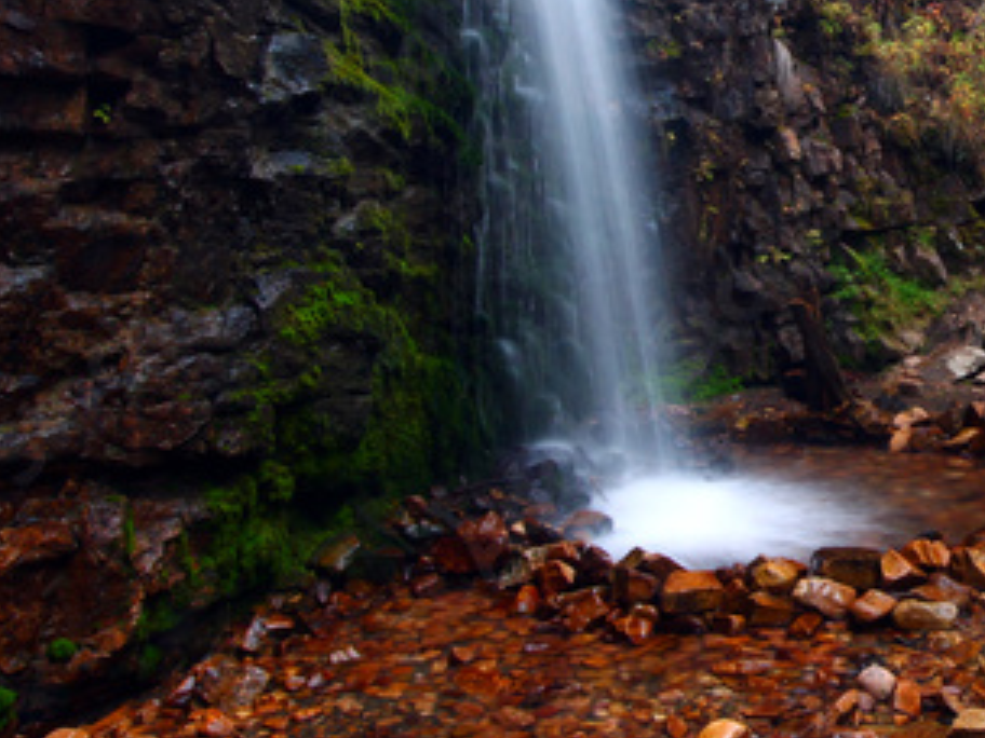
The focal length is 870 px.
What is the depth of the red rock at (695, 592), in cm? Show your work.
Opposite edges: (659, 593), (724, 593)
Real size ≈ 38.4 cm
Size in the image = 724 − 659 = 65 px
Distance = focal length × real size ÷ size in the image = 870 × 38.4 ÷ 65 = 514.0 cm
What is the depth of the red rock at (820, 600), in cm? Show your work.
Opposite edges: (795, 585), (851, 606)
Real size ≈ 35.1 cm
Size in the image = √((851 − 795)² + (606 − 585)²) = 60 px
Distance = focal length × real size ÷ size in the image = 870 × 35.1 ÷ 60 = 508.9 cm
